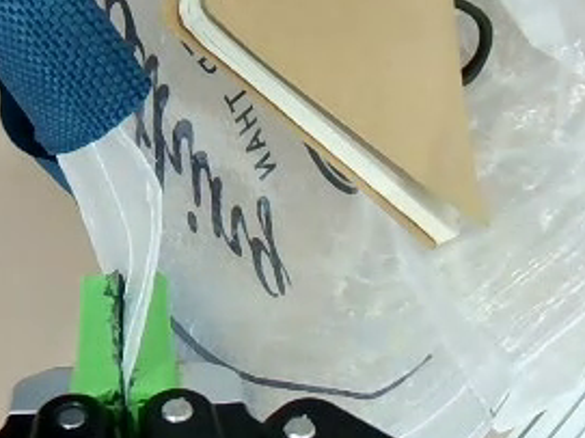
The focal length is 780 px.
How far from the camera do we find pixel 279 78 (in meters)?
0.199

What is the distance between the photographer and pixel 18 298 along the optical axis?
0.376 meters

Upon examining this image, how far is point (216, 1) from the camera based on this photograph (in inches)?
7.24

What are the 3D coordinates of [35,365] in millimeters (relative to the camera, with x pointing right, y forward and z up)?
(-131, 387, -79)

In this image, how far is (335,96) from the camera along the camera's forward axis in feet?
0.715

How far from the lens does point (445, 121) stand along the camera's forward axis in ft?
0.903

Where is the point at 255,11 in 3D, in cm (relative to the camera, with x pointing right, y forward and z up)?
(-0.9, 19.6, 5.3)

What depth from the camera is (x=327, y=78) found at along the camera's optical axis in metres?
0.216

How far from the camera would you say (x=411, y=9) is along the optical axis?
27.5 cm

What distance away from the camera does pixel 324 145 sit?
0.696ft

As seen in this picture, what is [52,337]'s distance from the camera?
386 mm
